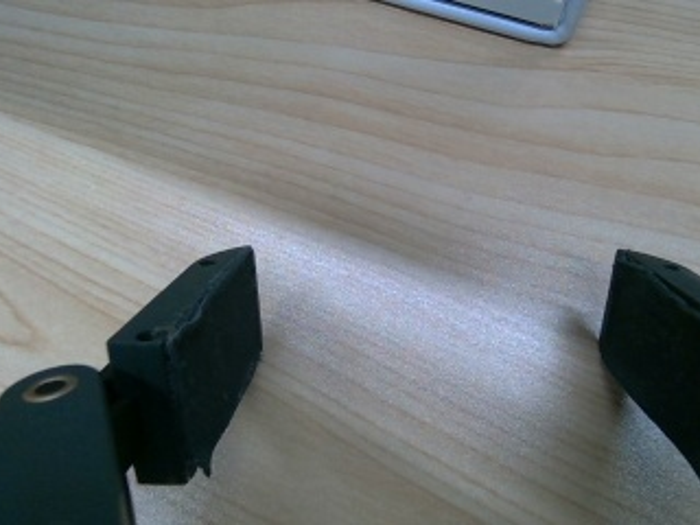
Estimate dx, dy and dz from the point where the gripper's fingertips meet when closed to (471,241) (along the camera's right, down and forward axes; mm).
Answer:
(11, -12, 3)

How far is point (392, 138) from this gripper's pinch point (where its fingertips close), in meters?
0.046

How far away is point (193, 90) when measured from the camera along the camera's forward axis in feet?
0.474

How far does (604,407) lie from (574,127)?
77 millimetres

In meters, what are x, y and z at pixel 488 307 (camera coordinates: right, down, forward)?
(0.032, 0.010, 0.106)

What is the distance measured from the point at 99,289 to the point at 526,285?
9.9 cm

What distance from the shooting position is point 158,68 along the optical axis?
150mm

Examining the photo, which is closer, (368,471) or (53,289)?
(368,471)

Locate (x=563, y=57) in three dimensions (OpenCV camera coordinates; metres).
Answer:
(0.066, -0.063, 0.141)

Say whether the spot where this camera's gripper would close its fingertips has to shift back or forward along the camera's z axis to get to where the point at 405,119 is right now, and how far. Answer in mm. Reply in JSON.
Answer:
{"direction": "forward", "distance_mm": 22}

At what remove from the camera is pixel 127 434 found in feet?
0.211

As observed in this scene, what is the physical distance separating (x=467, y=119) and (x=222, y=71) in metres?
0.075

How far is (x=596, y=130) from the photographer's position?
12.7 cm

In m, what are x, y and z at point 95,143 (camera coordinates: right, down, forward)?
(-0.070, -0.033, 0.137)

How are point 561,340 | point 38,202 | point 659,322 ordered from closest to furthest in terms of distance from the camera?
1. point 659,322
2. point 561,340
3. point 38,202

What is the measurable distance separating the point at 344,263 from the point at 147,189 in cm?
5.7

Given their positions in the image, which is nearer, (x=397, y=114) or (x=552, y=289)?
(x=552, y=289)

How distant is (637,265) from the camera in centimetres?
7.8

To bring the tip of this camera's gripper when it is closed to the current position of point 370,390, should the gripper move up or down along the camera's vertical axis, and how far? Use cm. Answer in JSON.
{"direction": "down", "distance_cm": 2.0}

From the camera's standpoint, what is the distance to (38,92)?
0.148 m

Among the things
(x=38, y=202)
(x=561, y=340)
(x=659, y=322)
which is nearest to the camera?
(x=659, y=322)

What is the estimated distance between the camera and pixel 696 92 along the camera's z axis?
0.131 m

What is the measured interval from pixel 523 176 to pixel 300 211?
0.059 m

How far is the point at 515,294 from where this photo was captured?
0.350 ft

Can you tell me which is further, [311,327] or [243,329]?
[311,327]

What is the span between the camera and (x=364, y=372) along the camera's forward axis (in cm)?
10.1
